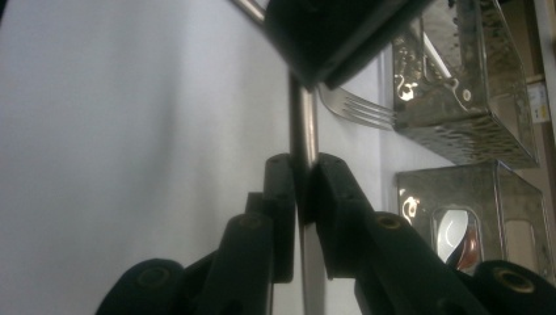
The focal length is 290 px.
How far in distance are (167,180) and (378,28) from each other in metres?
0.098

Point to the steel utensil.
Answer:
(302, 112)

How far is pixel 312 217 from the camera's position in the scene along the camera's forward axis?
9.0 centimetres

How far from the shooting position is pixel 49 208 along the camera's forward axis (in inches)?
3.72

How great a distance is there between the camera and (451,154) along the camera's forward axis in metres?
0.327

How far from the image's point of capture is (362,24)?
0.061m

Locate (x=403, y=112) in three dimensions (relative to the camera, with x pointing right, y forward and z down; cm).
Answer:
(11.4, 25.9, -4.2)

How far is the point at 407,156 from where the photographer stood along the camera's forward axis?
0.280 m

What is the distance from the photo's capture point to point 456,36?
235 mm

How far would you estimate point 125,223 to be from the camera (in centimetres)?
10.9

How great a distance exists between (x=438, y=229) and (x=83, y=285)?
0.230 metres

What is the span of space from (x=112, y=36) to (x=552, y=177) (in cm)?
146.0

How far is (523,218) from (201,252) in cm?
44.1

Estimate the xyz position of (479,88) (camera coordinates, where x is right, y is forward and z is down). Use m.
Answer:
(0.153, 0.215, -0.053)

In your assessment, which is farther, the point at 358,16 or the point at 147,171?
the point at 147,171

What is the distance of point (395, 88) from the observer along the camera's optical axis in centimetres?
26.8

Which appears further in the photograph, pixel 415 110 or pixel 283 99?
pixel 415 110

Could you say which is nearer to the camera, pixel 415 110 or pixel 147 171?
pixel 147 171
